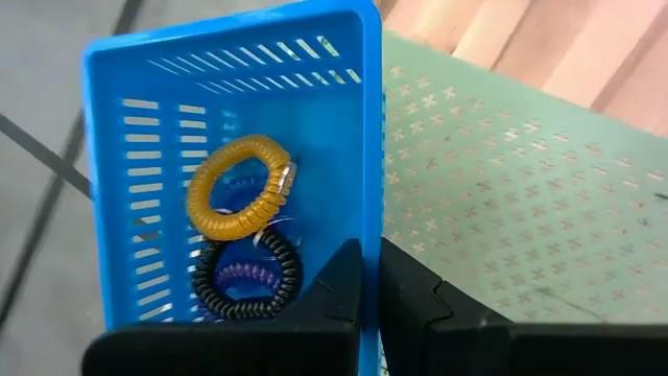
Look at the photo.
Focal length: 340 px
Question: Does pixel column 330, row 202 lie beyond 30 cm of the camera? (yes/no)
Answer: no

Question: Pixel column 401, row 331: more than 5 cm from the lens or not? (yes/no)
Answer: yes

Question: Say which is nearer to the lens: pixel column 436, row 57 or pixel column 266, row 268.
Answer: pixel column 266, row 268

Question: What distance separates pixel column 109, row 137 from pixel column 330, row 202? In cm, please.
Answer: 9.6 cm

Question: Estimate how far from the lens pixel column 286, row 252 is. In cm, please.
Answer: 15.5 cm

Question: What is the depth value of pixel column 593, row 240? In cm, please.
Answer: 31.3 cm

Question: What is the distance between pixel column 286, row 252 and pixel column 401, row 331, measured point to point? In cm, please.
Answer: 8.9 cm

